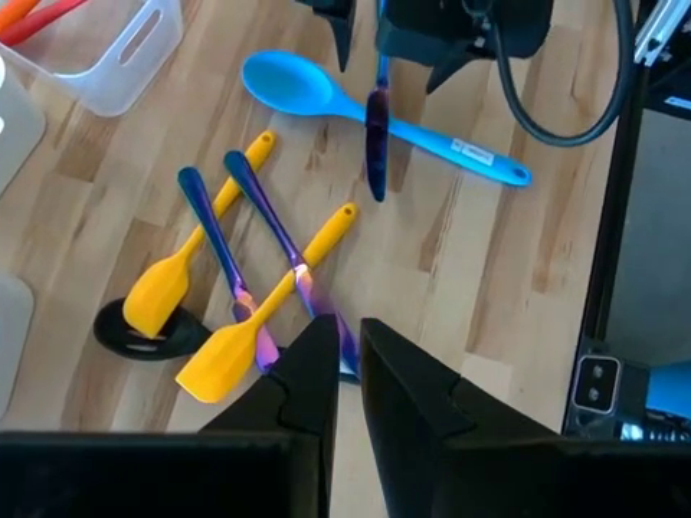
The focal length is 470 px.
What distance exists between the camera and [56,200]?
38.8cm

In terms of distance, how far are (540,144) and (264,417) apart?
45.4 cm

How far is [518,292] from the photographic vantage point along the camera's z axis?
1.388ft

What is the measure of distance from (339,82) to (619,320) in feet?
3.981

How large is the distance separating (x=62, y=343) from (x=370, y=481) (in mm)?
278

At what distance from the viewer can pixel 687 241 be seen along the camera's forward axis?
1407 millimetres

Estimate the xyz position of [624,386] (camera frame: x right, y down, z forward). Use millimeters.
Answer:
(205, 95, 362)

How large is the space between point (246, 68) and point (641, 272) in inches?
52.68

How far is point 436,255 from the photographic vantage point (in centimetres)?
42.0

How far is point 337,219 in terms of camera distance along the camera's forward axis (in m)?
0.406

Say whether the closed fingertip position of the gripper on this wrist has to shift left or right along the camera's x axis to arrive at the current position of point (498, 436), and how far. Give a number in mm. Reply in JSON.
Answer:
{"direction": "right", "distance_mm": 18}

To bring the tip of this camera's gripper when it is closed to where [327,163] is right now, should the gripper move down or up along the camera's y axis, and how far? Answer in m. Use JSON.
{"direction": "up", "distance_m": 0.107}

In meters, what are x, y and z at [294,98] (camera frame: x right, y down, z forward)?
(-0.047, -0.144, 0.416)

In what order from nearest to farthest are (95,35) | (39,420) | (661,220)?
(39,420) → (95,35) → (661,220)

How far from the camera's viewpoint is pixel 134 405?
14.38 inches

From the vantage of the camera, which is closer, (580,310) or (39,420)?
(39,420)

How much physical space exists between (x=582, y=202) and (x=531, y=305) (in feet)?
0.362

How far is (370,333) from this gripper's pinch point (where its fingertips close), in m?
0.014

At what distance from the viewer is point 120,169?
0.400 m

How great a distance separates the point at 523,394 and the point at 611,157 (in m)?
0.238

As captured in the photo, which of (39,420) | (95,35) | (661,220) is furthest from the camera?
(661,220)

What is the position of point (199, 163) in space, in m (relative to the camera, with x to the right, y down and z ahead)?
(-0.132, -0.086, 0.410)

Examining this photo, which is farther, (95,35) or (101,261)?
(95,35)

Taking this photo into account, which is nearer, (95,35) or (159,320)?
(159,320)

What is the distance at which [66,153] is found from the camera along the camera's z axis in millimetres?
396

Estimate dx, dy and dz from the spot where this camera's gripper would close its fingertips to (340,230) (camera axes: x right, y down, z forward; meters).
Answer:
(-0.006, -0.044, 0.295)

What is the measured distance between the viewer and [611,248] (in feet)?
1.448
